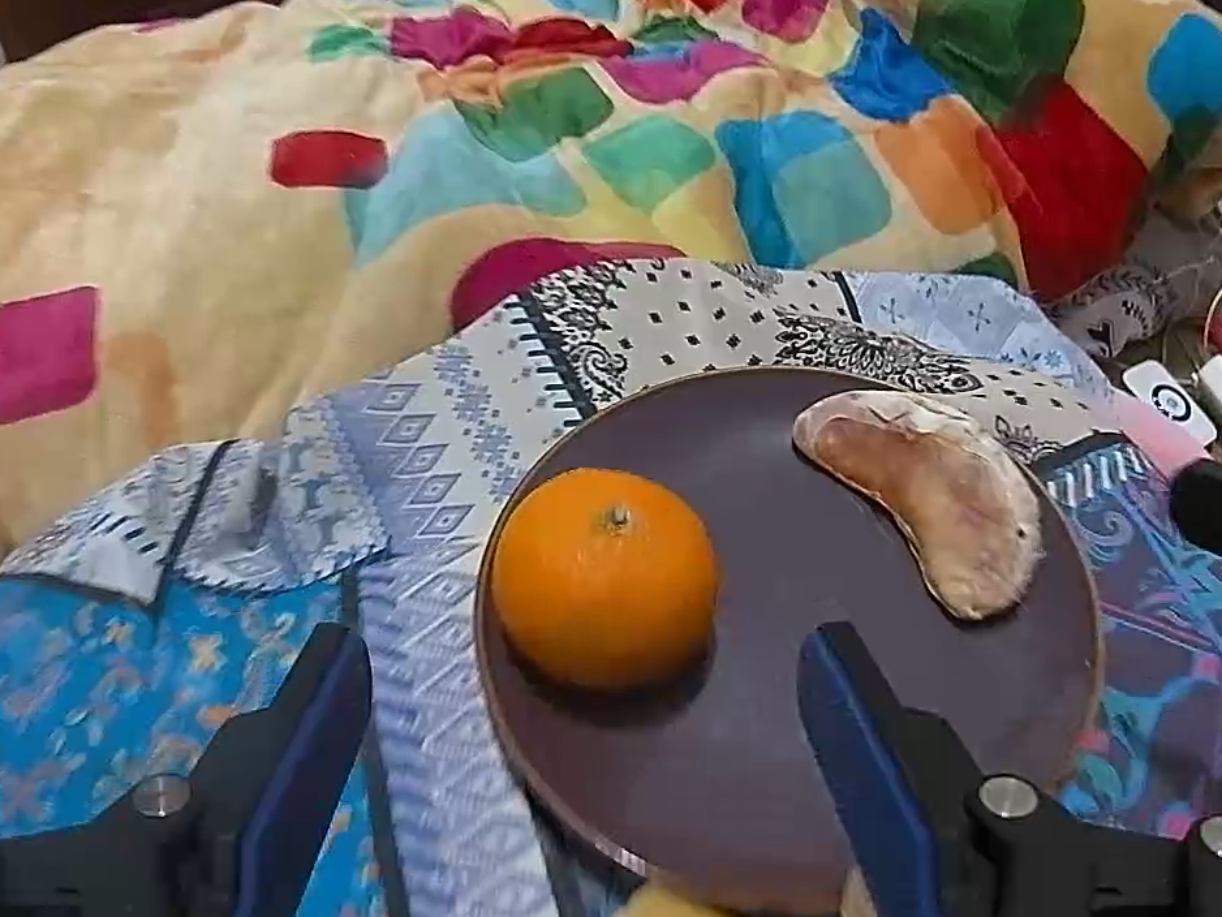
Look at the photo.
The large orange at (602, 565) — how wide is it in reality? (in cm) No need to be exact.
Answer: In reality, the large orange at (602, 565) is 6 cm wide.
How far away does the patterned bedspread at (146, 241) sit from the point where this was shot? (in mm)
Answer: From the viewpoint of this photo, the patterned bedspread at (146, 241) is 442 mm away.
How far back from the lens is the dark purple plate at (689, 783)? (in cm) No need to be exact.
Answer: Relative to the camera, the dark purple plate at (689, 783) sits at a depth of 20 cm.
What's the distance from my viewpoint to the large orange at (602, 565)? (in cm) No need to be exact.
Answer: Seen from the camera, the large orange at (602, 565) lies at a depth of 20 cm.
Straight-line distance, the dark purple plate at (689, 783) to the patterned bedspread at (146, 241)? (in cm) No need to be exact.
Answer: In the real scene, the dark purple plate at (689, 783) and the patterned bedspread at (146, 241) are separated by 44 cm, point to point.
